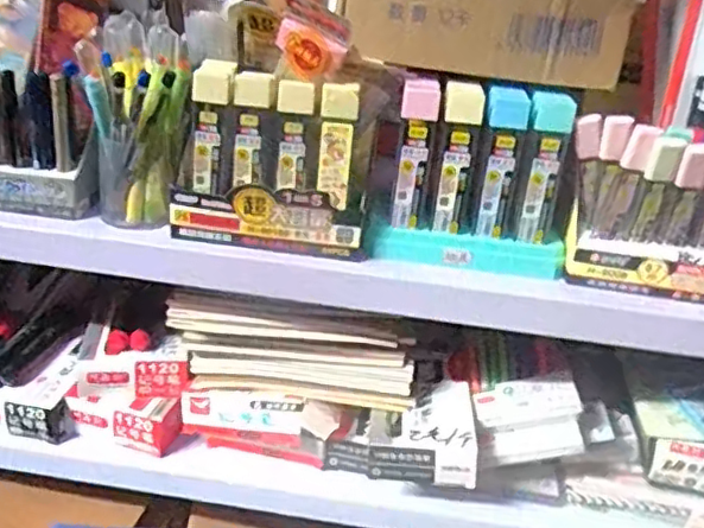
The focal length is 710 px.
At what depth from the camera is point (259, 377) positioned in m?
0.600

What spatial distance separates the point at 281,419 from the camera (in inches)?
23.11

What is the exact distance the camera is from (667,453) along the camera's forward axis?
1.905 ft

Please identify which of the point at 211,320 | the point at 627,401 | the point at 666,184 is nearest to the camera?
the point at 666,184

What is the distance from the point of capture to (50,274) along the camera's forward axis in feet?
2.378

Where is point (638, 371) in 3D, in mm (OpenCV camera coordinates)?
(248, 93, 639)

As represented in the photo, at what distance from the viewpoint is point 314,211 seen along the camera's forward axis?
0.495 metres

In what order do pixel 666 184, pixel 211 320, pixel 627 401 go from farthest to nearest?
pixel 627 401, pixel 211 320, pixel 666 184

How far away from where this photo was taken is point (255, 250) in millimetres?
515

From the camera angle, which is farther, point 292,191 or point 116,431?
point 116,431

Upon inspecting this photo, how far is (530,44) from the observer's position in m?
0.481

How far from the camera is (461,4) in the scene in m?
0.472

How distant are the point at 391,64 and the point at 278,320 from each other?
21.7 cm

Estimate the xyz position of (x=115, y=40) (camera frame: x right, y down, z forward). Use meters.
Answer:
(-0.174, -0.164, 0.503)

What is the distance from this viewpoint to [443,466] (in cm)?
55.0

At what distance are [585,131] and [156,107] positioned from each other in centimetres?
29.6

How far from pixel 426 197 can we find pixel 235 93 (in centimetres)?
15.3

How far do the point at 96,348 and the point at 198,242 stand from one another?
0.170 m

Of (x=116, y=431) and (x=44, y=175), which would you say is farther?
(x=116, y=431)

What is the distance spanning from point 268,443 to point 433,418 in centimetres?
13.8

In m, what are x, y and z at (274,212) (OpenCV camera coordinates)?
(-0.055, -0.036, 0.496)

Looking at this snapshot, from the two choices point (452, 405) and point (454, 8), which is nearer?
point (454, 8)

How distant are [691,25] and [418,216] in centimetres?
23.6
